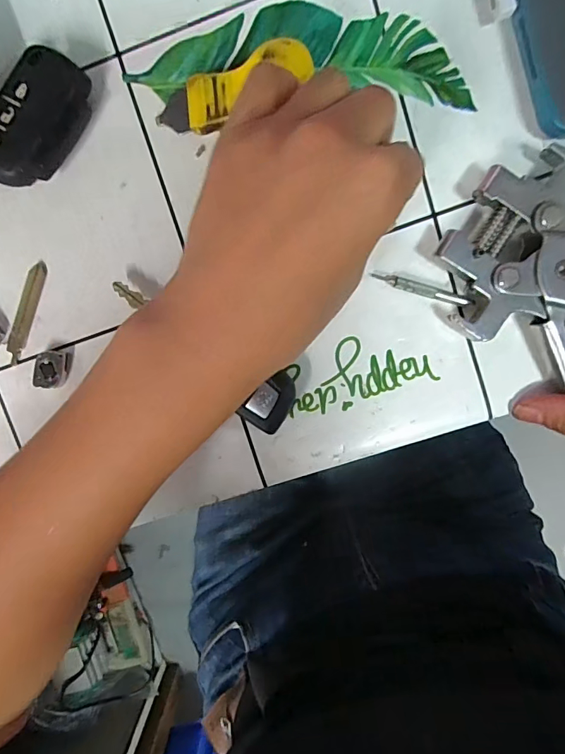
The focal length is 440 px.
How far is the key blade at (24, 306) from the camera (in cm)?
22.7
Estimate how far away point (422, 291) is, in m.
0.21
